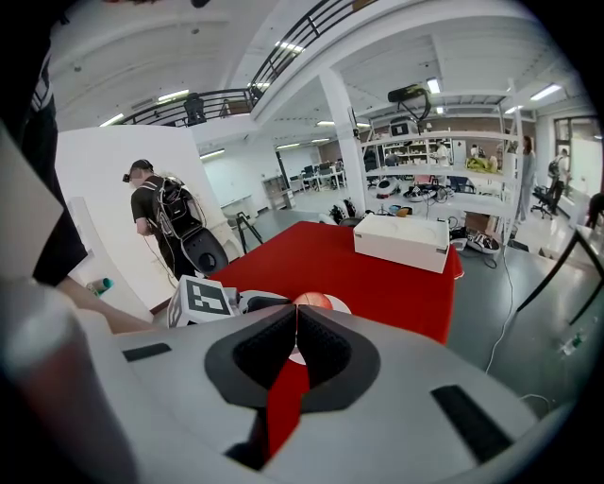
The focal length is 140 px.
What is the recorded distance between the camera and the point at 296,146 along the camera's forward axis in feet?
16.601

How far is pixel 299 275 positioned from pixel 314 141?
6251mm

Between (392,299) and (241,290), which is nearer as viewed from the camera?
(392,299)

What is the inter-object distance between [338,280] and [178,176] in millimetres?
2064

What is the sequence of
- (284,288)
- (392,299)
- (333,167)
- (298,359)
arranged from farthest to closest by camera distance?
(333,167) → (284,288) → (392,299) → (298,359)

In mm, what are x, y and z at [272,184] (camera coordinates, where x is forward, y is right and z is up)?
(4781, -956, 1830)

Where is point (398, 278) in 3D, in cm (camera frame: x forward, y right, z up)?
(29.4, 23.6, -9.8)

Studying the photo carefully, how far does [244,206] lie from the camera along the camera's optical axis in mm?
4348

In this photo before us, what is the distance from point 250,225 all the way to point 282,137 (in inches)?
162.24

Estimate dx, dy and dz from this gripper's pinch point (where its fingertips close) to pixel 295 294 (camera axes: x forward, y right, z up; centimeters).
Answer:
(24.9, -0.3, -9.6)

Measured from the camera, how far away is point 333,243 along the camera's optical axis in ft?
1.693

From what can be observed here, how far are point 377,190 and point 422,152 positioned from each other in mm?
4862

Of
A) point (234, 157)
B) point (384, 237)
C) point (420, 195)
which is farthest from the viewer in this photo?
point (234, 157)

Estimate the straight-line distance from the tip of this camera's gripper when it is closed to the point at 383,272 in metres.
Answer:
0.312

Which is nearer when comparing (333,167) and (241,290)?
(241,290)

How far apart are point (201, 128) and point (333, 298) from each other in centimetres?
395.5

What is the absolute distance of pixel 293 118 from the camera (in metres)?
3.420

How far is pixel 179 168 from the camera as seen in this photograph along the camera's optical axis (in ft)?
4.459

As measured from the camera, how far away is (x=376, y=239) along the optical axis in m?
0.351

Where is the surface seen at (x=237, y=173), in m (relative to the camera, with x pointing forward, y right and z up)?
(4.191, -2.013, 2.060)

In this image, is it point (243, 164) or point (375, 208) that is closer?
point (375, 208)

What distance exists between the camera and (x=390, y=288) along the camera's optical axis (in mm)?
280

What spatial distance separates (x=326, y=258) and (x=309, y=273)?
0.262 ft

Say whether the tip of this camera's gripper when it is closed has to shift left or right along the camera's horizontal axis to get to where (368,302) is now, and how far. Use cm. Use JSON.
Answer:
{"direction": "right", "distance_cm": 15.3}

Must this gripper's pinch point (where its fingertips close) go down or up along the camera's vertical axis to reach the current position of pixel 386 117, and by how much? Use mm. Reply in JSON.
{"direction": "up", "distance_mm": 1931}

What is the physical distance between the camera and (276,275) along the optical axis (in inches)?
17.57

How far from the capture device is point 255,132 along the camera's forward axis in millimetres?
3267
